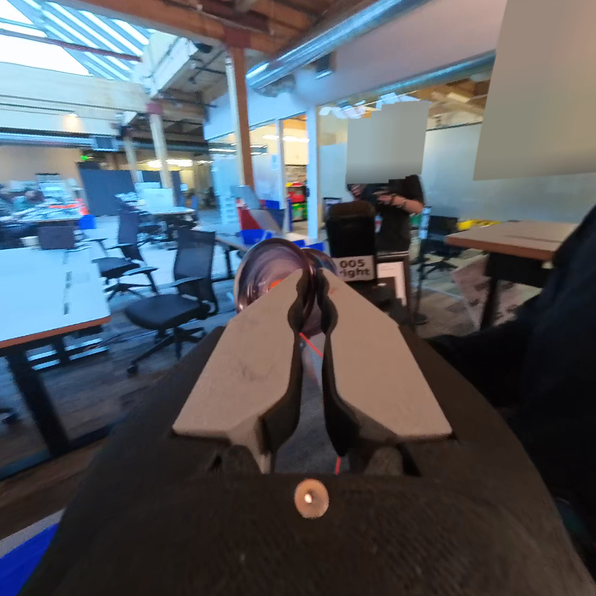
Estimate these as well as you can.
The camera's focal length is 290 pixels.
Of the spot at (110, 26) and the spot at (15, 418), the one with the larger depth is the spot at (110, 26).
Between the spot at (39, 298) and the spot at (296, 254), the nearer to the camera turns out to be the spot at (296, 254).
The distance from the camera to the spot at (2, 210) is 4.81 m.
